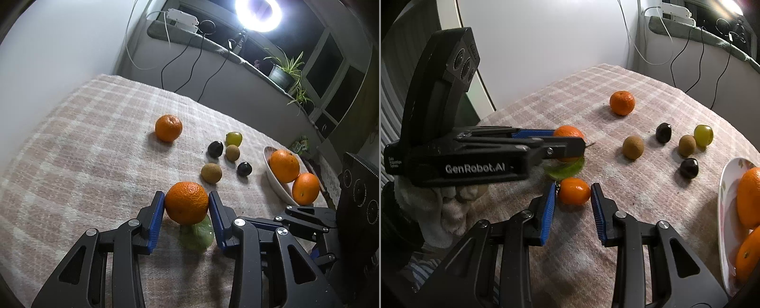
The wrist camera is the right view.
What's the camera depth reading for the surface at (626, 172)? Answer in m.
approx. 0.145 m
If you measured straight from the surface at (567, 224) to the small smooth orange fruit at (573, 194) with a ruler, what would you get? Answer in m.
approx. 0.032 m
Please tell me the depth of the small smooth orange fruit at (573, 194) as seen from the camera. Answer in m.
approx. 0.112 m
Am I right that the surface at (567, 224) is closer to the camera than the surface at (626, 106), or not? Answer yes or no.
yes
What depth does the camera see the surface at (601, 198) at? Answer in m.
approx. 0.094 m
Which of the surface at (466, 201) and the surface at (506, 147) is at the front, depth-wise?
the surface at (506, 147)
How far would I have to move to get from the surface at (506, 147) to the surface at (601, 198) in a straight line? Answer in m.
approx. 0.068 m
